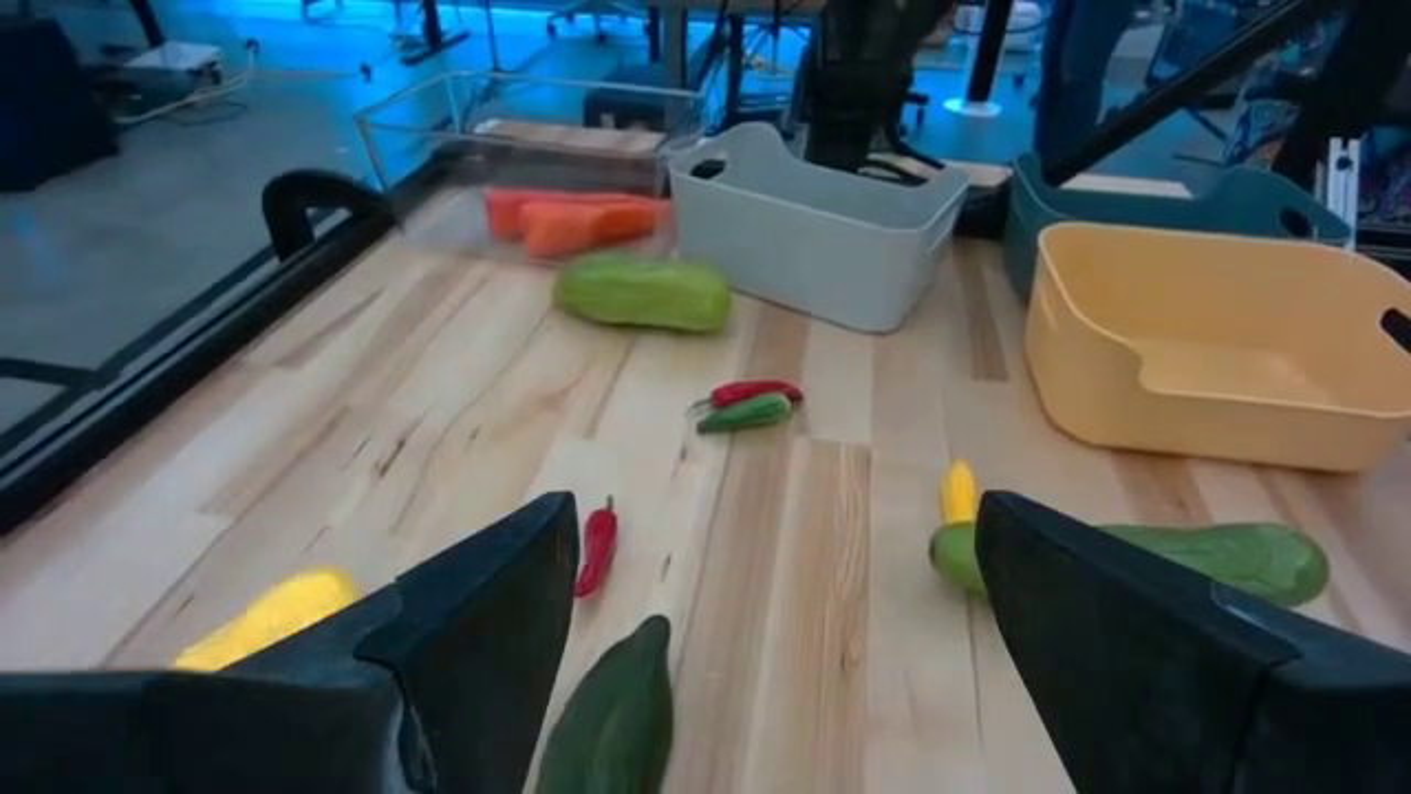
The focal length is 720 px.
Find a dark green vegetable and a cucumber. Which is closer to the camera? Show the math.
Dark green vegetable: pixel (766, 409), depth: about 40.9 cm
Cucumber: pixel (620, 287), depth: about 46.9 cm
Depths: 40.9 < 46.9
Answer: dark green vegetable
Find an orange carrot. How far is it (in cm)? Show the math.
Pixel: (565, 228)
Opposite edges: (523, 229), (653, 229)
Span in pixels = 653 - 523 = 130 px
True span: about 10.6 cm
Distance = focal length * true span / span in pixels = 720 * 10.6 / 130 = 58.7 cm
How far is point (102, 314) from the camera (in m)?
2.00
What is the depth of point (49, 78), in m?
2.66
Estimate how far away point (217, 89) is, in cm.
352.1
